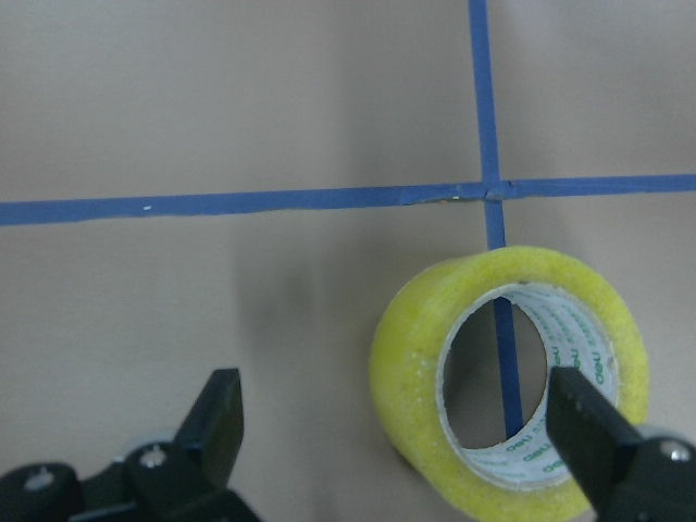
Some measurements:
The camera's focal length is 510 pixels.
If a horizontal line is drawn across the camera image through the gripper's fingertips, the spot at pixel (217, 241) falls above it.
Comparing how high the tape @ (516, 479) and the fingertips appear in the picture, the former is lower.
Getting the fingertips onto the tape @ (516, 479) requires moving 0.052 m to the right, 0.058 m down and 0.036 m forward.
